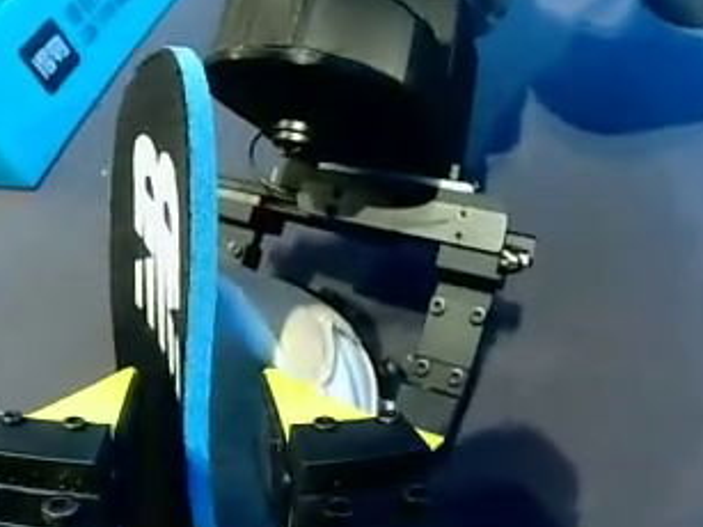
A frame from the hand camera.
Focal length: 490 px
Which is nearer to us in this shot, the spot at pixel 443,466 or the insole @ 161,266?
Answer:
The insole @ 161,266.
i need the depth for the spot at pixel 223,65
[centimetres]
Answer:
11.5cm.
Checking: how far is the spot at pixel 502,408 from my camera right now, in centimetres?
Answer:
20.0cm.
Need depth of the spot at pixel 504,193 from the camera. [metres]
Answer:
0.256m.
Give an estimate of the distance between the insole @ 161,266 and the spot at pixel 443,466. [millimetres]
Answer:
151mm.
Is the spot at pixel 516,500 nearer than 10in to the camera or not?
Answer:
Yes.
